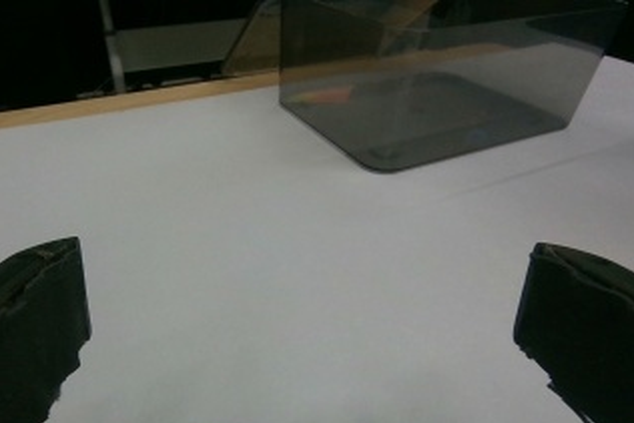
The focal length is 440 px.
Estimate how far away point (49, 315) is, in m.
0.071
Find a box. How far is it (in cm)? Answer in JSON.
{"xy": [424, 81], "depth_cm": 28.0}
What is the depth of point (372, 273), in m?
0.237
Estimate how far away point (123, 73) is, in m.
1.637
